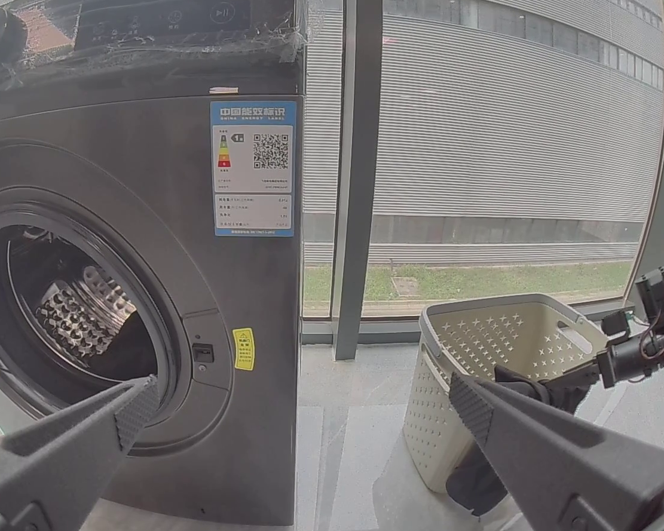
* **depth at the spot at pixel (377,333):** 1.063 meters
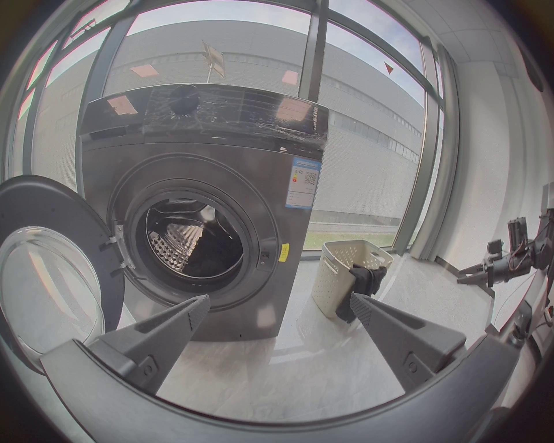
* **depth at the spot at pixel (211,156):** 0.259 meters
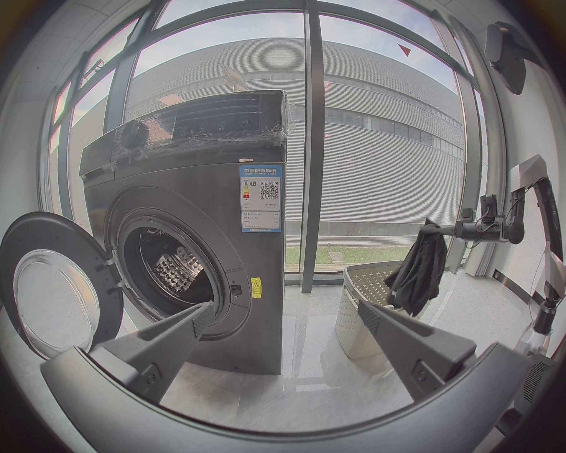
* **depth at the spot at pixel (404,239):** 0.999 meters
